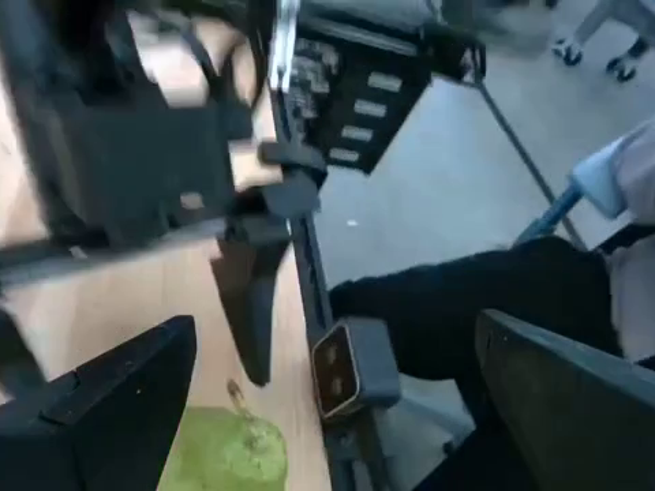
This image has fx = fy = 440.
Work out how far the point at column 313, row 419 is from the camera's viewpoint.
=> 9.6 in.
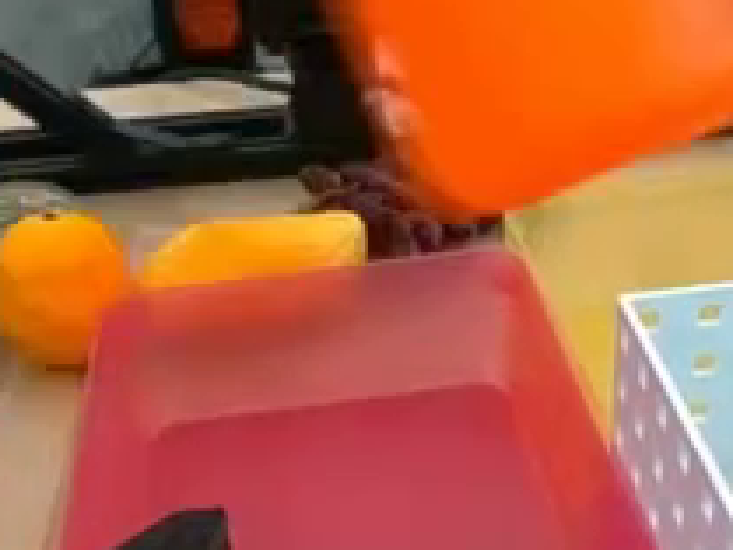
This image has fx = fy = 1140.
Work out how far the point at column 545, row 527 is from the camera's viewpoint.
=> 18.1 in.
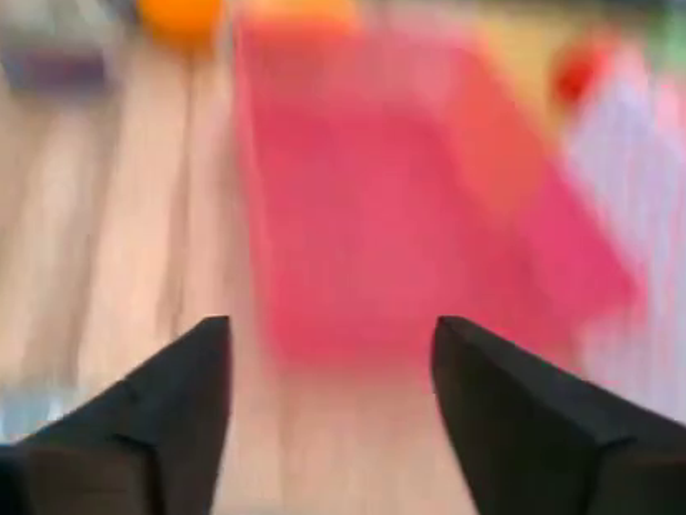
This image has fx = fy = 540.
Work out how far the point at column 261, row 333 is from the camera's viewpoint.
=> 11.5 in.
